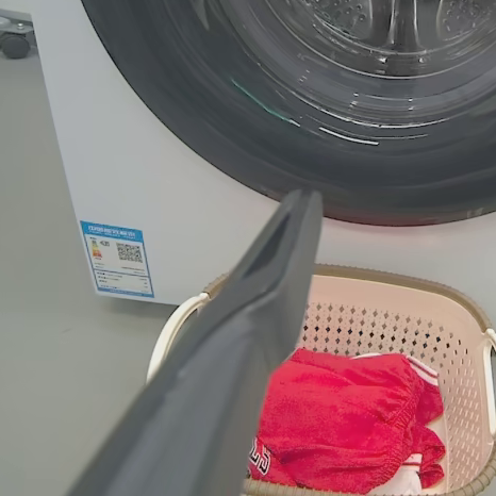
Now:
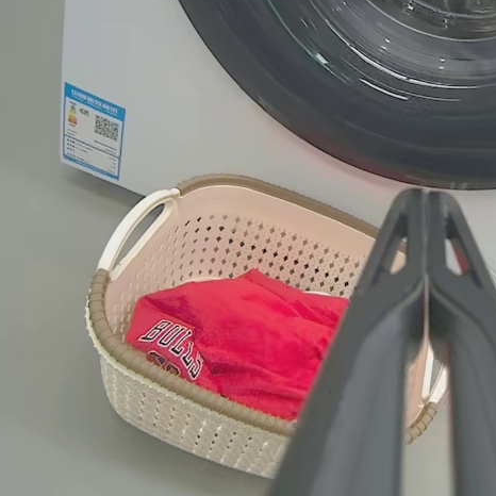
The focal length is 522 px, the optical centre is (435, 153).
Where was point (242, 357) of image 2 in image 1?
[306, 439]
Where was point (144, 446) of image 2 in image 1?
out of view
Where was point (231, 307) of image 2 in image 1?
[284, 392]
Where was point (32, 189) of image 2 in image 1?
[76, 329]
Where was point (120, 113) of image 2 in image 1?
[138, 235]
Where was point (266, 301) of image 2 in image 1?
[317, 378]
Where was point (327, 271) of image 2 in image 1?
[371, 332]
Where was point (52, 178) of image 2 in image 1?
[92, 312]
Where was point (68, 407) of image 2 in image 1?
out of view
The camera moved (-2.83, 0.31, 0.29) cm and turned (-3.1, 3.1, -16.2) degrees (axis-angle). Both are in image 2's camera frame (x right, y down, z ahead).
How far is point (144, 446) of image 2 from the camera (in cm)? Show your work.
In image 1: out of view, so can't triangulate
Estimated depth ≈ 39.9 cm
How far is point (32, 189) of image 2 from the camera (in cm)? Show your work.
In image 1: (76, 329)
Lens distortion: too large to triangulate
Estimated depth ≈ 49.4 cm
